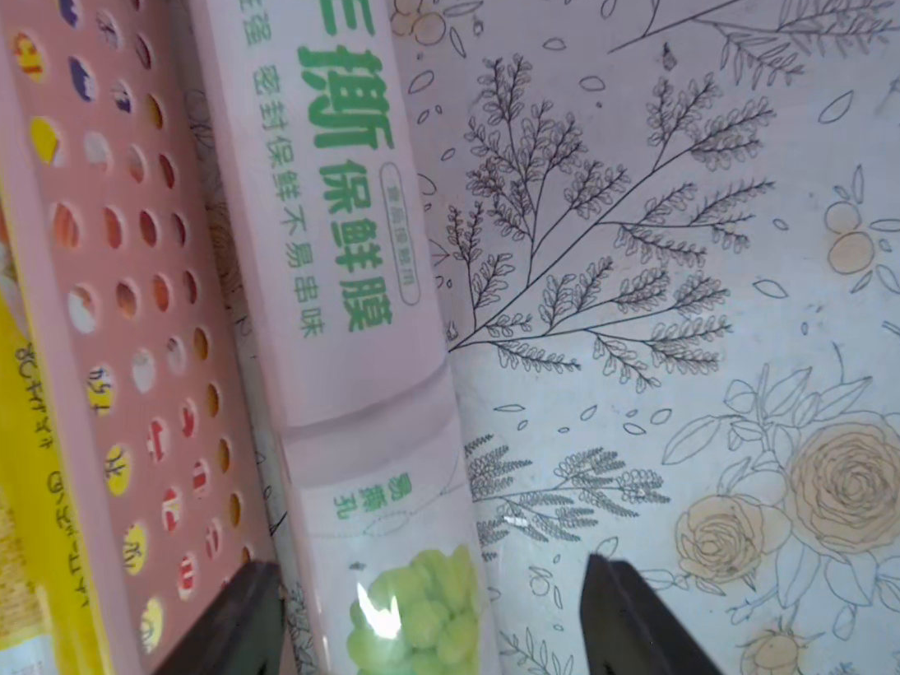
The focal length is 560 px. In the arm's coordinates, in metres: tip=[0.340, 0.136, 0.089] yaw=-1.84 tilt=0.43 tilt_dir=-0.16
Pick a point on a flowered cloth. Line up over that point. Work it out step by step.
Flowered cloth: at (845, 227)
Going straight down, the gripper lands at: (439, 507)
Offset right in the image ≈ 0.116 m
Offset up in the image ≈ 0.065 m
Image right, in the arm's axes = (cos(yaw), sin(yaw)) = (cos(-1.84), sin(-1.84)) = (-0.266, -0.964)
Image up, in the arm's axes = (-sin(yaw), cos(yaw)) = (0.964, -0.266)
Move = offset right × image right + offset up × image up = 0.116 × (-0.266, -0.964) + 0.065 × (0.964, -0.266) = (0.032, -0.129) m
Goal = tip + move = (0.340, 0.136) + (0.032, -0.129) = (0.372, 0.007) m
Distance to move = √(0.032² + (-0.129)²) = 0.133 m
Lined up to begin with (within 0.02 m)? 0.133 ≥ 0.02, so no
